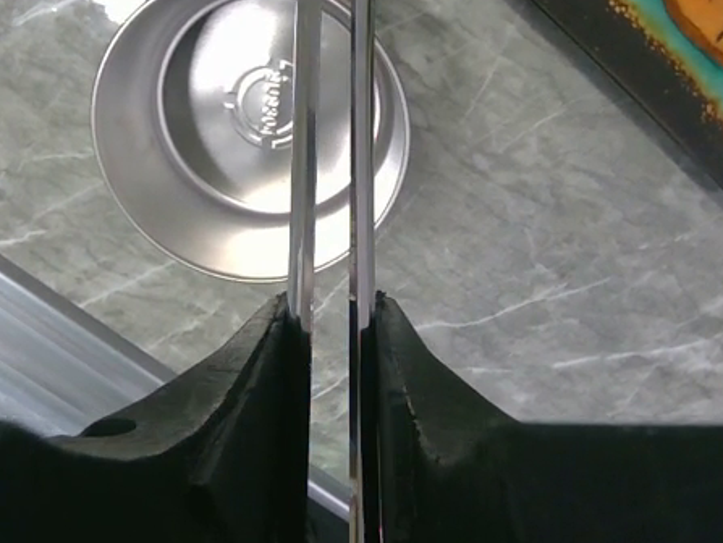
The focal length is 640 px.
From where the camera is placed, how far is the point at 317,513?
387 mm

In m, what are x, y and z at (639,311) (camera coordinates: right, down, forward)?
(0.145, 0.020, 0.334)

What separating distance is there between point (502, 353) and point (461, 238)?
0.072m

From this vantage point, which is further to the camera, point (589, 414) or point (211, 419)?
point (589, 414)

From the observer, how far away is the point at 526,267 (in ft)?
1.055

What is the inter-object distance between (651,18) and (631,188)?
3.22 inches

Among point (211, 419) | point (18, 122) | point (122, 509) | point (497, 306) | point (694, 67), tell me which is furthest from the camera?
point (497, 306)

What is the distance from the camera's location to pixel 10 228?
31.0cm

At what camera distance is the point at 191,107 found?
10.91 inches

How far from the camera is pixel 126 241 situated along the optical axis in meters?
0.314

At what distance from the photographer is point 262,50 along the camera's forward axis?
0.877ft

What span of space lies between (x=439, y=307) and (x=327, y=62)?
137 millimetres

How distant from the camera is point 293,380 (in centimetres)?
13.8

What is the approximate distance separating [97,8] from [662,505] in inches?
11.56

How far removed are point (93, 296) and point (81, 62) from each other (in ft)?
0.391

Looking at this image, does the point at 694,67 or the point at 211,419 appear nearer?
the point at 211,419

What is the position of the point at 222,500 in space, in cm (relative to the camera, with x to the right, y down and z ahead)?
(-1.7, 2.8, 7.9)

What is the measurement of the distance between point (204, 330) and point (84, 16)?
0.533ft

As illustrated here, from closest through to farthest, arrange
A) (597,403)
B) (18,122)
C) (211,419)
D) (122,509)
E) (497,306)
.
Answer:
1. (122,509)
2. (211,419)
3. (18,122)
4. (497,306)
5. (597,403)

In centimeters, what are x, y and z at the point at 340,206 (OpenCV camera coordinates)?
(-1.0, -3.1, 29.4)

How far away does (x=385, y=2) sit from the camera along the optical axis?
0.265 meters

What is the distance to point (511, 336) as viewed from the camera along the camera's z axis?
340 mm
